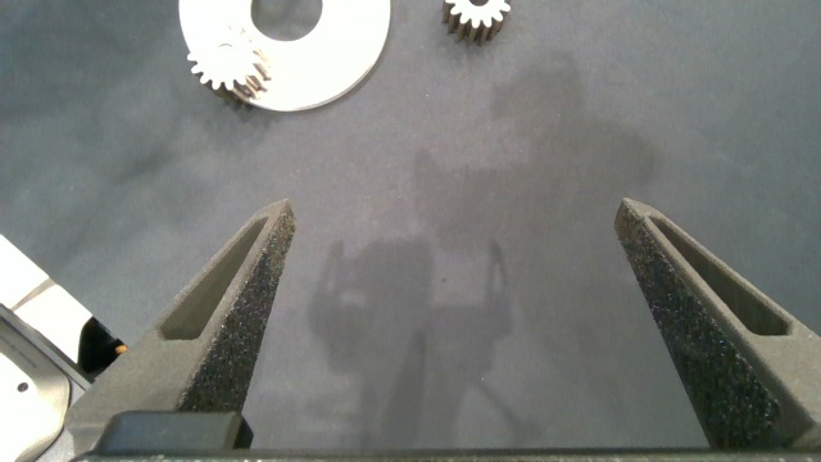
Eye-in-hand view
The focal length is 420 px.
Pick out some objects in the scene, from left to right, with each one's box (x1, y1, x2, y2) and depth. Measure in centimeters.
- white ring: [180, 0, 390, 112]; 27.3 cm
- small metal gear: [189, 30, 271, 101]; 24.2 cm

